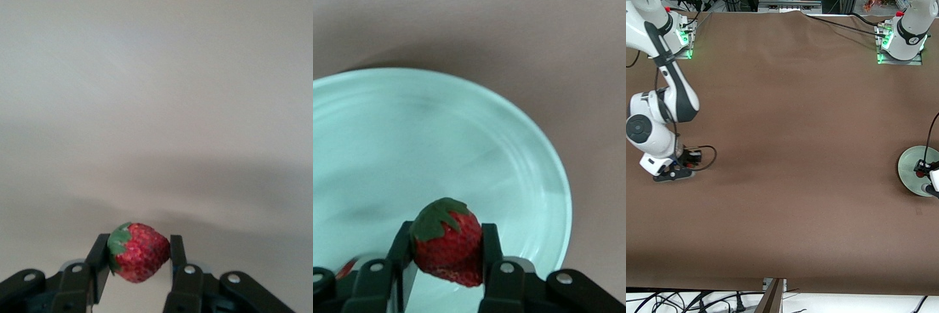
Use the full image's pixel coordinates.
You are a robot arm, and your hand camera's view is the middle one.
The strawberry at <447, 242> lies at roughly 5 inches from the camera.
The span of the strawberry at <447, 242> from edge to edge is 1 inch.
